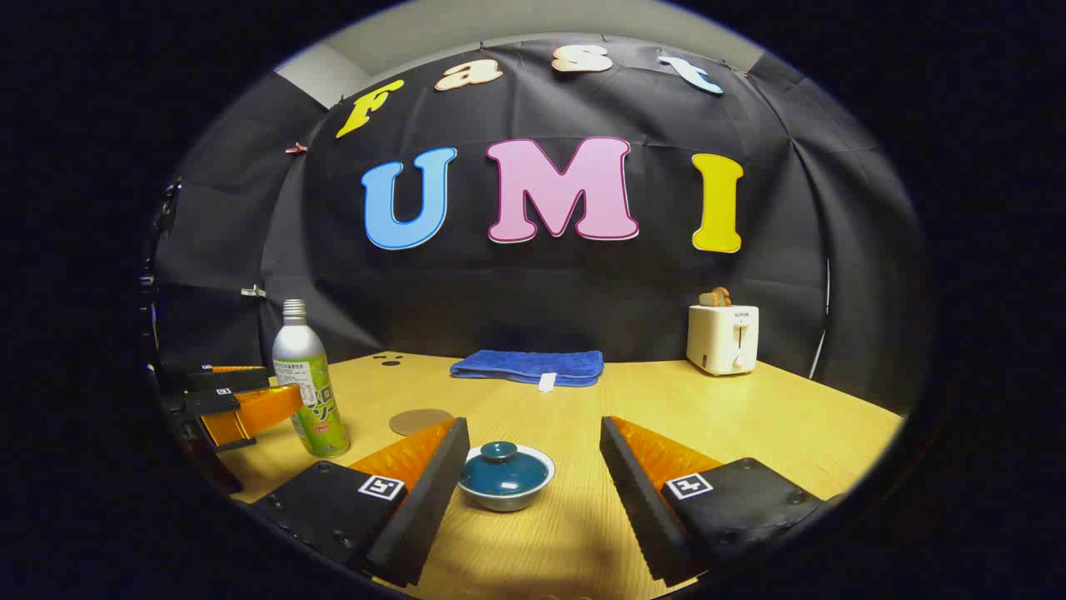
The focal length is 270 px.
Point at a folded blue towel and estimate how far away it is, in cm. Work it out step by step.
Pixel: (528, 367)
Endpoints: (450, 367), (603, 368)
Span in the image = √((603 - 450)² + (368 - 367)²) = 153 px
Physical span ≈ 36.6 cm
Distance from the camera = focal length · physical span / span in the image = 270 · 36.6 / 153 = 64.6 cm
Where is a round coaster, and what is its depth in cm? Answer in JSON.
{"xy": [420, 421], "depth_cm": 34.1}
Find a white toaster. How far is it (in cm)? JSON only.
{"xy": [723, 337], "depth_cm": 46.4}
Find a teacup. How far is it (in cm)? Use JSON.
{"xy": [507, 477], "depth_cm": 14.1}
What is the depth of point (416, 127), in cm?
59.3
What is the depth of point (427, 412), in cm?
37.8
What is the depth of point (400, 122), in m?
0.587
